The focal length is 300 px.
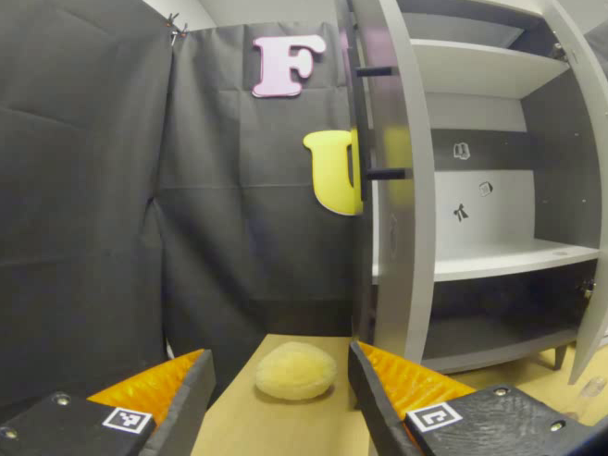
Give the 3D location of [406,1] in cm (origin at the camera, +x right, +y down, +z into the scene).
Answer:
(25.2, -56.3, 44.5)

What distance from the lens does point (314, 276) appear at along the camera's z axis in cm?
96.6

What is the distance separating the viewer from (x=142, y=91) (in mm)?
829

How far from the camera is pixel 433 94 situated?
26.40 inches

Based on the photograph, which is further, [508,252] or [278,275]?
[278,275]

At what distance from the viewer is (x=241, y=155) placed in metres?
0.94

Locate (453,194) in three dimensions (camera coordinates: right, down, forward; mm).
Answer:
(394, -89, 699)

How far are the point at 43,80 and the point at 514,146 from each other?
1298 mm

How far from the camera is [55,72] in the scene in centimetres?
46.7

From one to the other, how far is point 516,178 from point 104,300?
121.9cm

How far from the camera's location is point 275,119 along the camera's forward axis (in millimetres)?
946

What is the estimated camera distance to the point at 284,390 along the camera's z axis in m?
0.61

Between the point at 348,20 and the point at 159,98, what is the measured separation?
81.5 cm

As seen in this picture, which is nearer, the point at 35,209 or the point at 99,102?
the point at 35,209

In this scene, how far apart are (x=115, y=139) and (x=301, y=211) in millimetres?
650

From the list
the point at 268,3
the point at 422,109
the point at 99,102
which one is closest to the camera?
the point at 422,109

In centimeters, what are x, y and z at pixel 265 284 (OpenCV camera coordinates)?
(-12.7, 21.7, 97.1)

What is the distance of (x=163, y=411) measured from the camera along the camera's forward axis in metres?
0.08

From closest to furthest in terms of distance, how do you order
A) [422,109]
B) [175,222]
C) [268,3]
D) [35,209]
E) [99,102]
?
[422,109]
[35,209]
[99,102]
[175,222]
[268,3]

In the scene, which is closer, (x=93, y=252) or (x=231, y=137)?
(x=93, y=252)

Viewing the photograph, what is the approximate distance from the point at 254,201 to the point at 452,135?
2.107 feet

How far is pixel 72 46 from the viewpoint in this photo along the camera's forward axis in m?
0.49

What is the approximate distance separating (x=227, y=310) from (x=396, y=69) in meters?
0.97
